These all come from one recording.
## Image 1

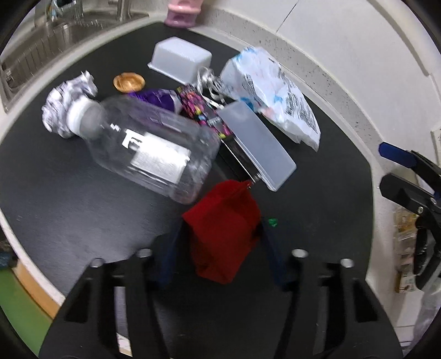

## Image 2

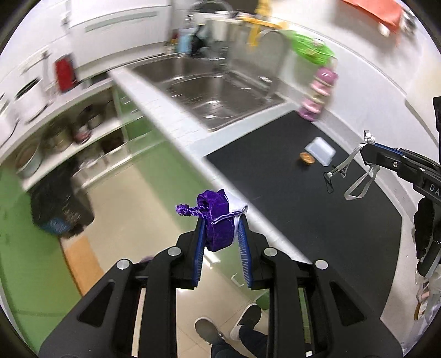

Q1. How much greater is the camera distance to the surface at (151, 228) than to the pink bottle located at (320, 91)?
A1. 0.597 m

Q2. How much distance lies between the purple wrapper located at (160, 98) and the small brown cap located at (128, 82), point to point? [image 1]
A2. 0.072 m

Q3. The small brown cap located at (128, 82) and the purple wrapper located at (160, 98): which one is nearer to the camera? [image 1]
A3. the purple wrapper

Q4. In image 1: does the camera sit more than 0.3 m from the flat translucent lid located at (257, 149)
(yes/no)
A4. no

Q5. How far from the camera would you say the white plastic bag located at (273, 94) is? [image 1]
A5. 0.151 m

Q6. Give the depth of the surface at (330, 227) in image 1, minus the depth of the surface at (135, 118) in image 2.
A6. -0.413 m

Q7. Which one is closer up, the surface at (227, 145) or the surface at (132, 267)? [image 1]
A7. the surface at (132, 267)

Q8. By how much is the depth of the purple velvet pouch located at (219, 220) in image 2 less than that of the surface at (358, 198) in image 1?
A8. 0.136 m

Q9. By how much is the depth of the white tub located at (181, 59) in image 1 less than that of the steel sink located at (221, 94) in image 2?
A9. 0.550 m

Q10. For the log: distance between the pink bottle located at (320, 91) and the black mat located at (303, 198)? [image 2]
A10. 0.389 m

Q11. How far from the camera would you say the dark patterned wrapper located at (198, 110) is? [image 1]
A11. 0.154 m

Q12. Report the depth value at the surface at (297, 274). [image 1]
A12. 0.065 m

